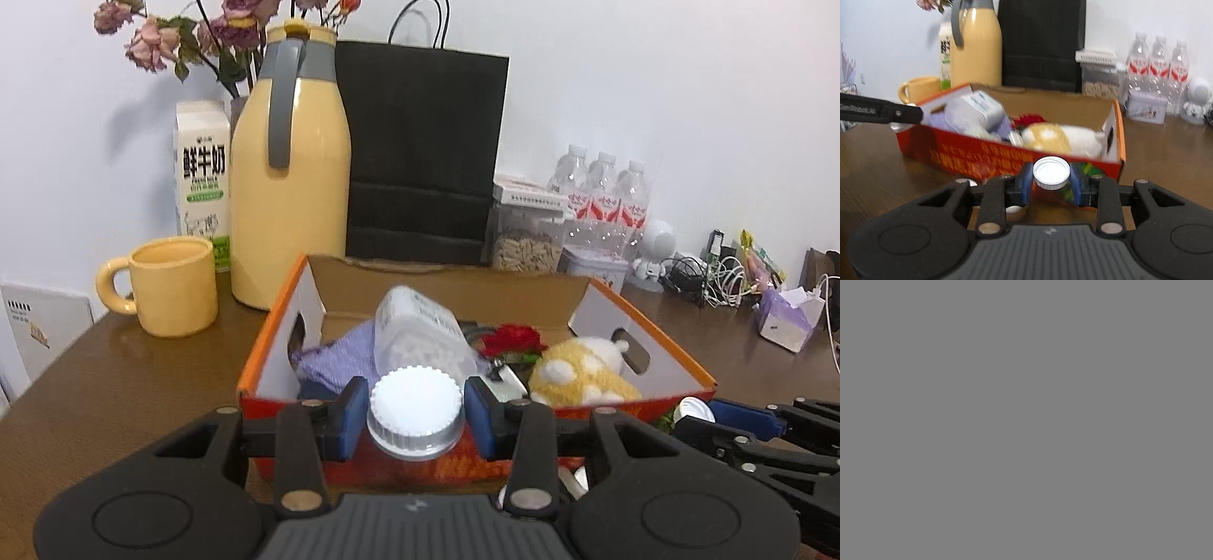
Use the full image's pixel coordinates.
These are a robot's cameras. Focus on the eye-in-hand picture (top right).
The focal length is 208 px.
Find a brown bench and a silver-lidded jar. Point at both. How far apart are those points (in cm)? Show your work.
Brown bench: at (1191, 168), depth ~ 29.3 cm
Silver-lidded jar: at (1051, 172), depth ~ 12.7 cm
Gap across the image ~ 24.7 cm
Depth gap = 29.3 - 12.7 = 16.6 cm
Straight-line distance = sqrt(gap across the image**2 + depth gap**2) = sqrt(24.7**2 + 16.6**2) = 29.8 cm
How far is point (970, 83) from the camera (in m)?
0.45
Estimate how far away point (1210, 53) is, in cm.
48.7
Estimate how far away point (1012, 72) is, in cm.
58.5
